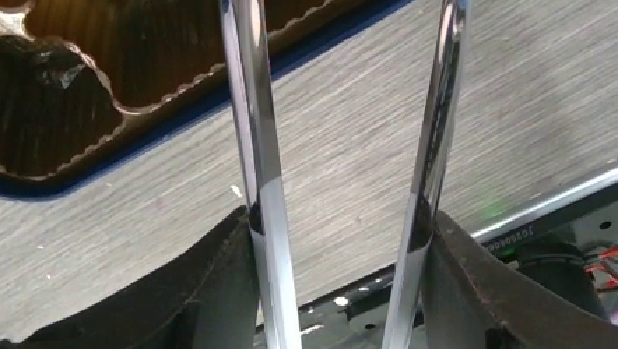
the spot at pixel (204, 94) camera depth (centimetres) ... 17
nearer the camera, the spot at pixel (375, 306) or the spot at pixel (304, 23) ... spot at pixel (304, 23)
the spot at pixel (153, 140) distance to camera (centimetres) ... 18
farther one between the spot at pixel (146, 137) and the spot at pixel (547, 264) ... spot at pixel (547, 264)
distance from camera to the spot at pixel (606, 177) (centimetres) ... 29
